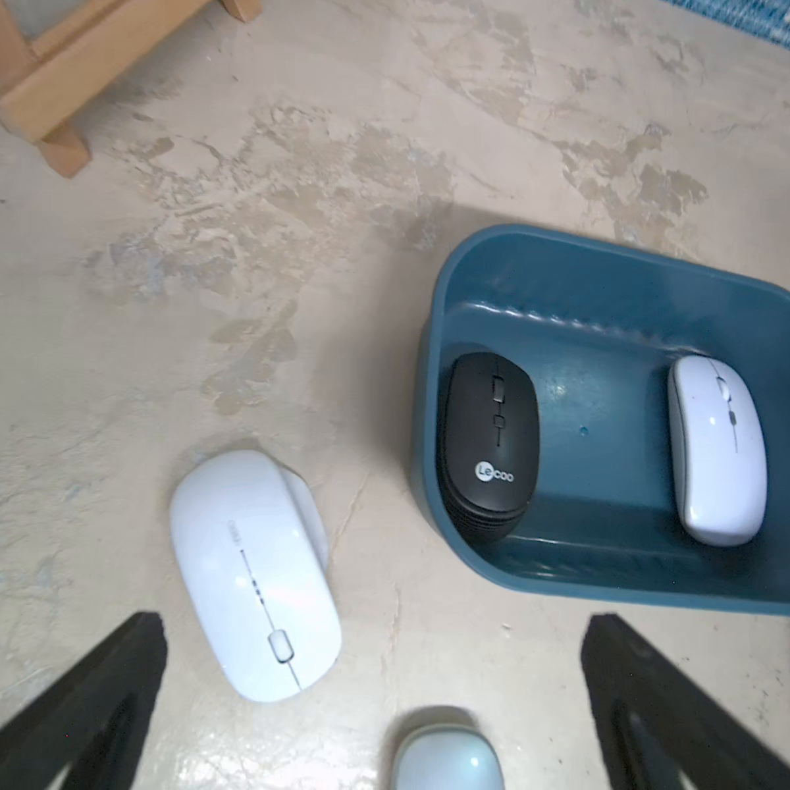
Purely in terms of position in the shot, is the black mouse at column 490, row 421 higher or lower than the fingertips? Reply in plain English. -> In the shot, the black mouse at column 490, row 421 appears higher than the fingertips.
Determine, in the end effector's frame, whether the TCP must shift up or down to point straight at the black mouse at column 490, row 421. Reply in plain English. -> To aim directly at the black mouse at column 490, row 421, the end effector must shift, in its own frame, down.
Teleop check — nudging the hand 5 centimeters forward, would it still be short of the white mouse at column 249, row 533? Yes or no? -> Yes.
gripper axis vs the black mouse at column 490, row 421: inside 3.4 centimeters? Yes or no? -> No.
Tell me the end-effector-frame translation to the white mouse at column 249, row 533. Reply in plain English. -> Using the gripper's own axes, the move from the fingertips to the white mouse at column 249, row 533 is 5.8 centimeters to the left, 5.7 centimeters down and 8.6 centimeters forward.
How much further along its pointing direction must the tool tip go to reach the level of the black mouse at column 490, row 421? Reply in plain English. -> Counting only the direction the gripper points, the black mouse at column 490, row 421 is ahead of the jaw tips by 13.8 centimeters.
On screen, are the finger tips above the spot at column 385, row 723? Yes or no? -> Yes.
